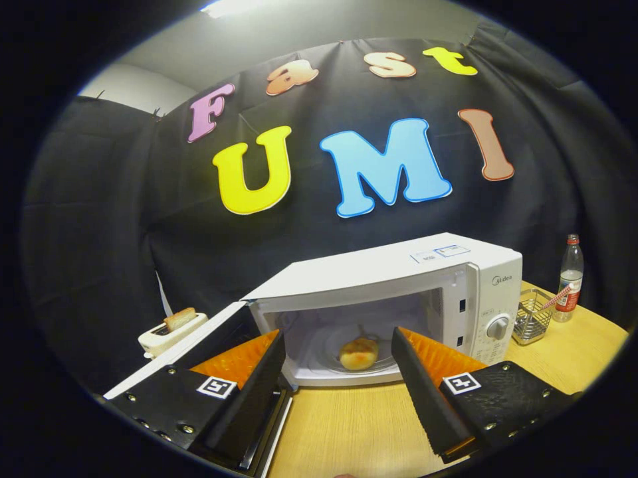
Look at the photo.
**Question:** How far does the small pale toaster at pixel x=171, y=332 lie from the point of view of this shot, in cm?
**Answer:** 35.4 cm, roughly.

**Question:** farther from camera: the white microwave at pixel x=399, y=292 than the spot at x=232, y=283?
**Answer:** No

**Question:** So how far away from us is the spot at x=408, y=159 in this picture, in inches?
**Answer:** It's 22.1 in away.

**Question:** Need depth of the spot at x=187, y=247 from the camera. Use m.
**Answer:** Estimated at 0.728 m.

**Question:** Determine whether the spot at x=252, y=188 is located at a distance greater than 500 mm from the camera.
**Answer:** Yes

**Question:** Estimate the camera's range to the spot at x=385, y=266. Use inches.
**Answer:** That's 11.8 in.

